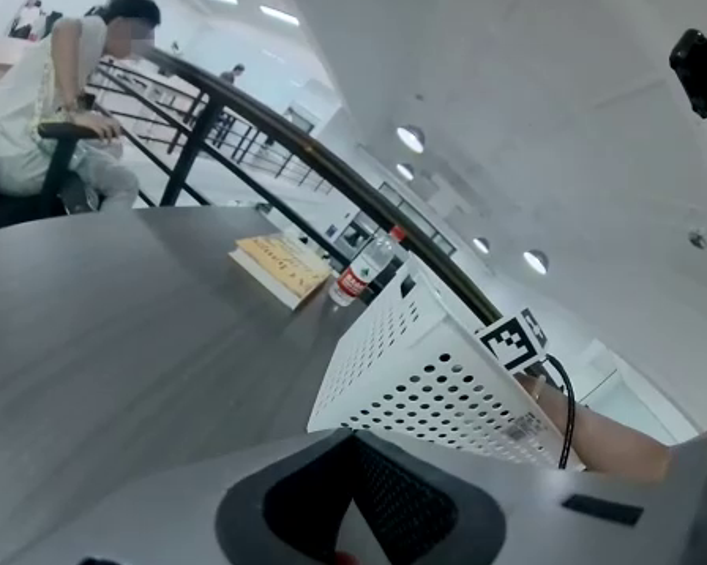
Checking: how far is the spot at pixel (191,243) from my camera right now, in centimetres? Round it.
36

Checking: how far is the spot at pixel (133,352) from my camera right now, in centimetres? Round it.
18

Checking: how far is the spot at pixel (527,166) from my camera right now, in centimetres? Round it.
337

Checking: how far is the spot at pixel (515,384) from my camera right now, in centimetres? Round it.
17

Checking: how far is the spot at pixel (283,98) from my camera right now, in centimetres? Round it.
436

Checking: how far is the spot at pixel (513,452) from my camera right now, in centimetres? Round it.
20

